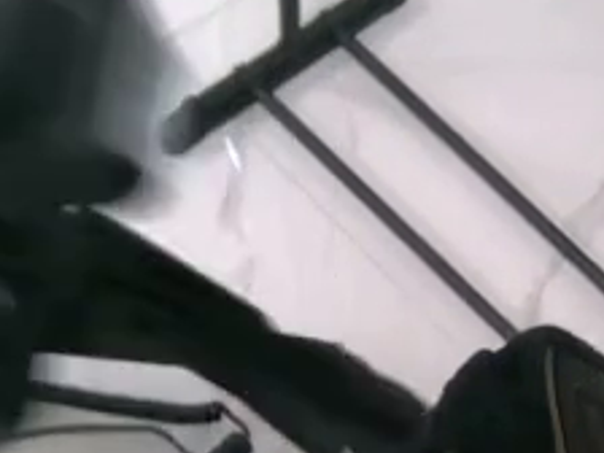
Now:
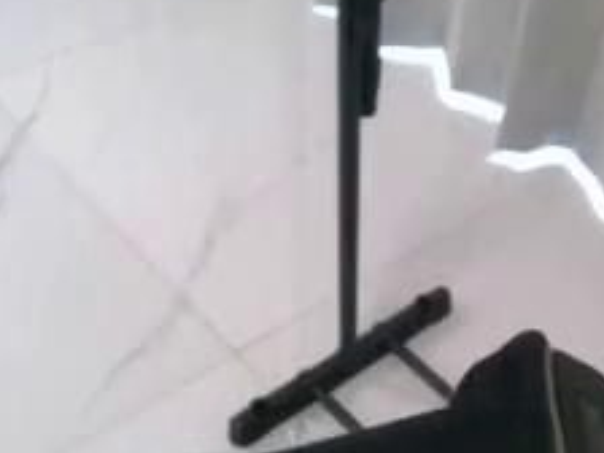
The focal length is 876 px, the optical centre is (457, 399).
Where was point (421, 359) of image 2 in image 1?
[375, 55]
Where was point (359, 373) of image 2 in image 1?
[304, 69]
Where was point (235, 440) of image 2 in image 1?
[168, 147]
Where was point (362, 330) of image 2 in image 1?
[306, 17]
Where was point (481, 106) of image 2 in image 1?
out of view
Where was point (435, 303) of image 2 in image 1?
out of view
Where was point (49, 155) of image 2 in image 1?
out of view
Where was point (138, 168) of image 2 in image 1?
out of view
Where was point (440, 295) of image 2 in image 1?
out of view
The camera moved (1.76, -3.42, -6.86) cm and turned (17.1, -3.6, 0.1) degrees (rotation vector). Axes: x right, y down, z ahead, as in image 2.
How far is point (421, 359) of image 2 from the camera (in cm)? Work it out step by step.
Same point in image 1: (375, 55)
Lens distortion: small
Without the rotation = (375, 55) rotated by (-17.1, 3.6, -0.1) degrees = (434, 333)
Parallax in y = 333 - 359 = -26 px
Pixels from centre = 333 - 399 = -66 px
Depth = (focal length * move down - pixels from centre * move ahead) / parallax = (876 * (-3.42) - (-66) * (-6.86)) / (-26) = (-2995.92 - 452.76) / (-26) = -3448.68 / (-26) = 132.6 cm
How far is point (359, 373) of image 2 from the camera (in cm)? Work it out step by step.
Same point in image 1: (304, 69)
Lens distortion: small
Without the rotation = (304, 69) rotated by (-17.1, 3.6, -0.1) degrees = (368, 347)
Parallax in y = 347 - 373 = -26 px
Pixels from centre = 347 - 399 = -52 px
Depth = (focal length * move down - pixels from centre * move ahead) / parallax = (876 * (-3.42) - (-52) * (-6.86)) / (-26) = (-2995.92 - 356.72) / (-26) = -3352.64 / (-26) = 128.9 cm
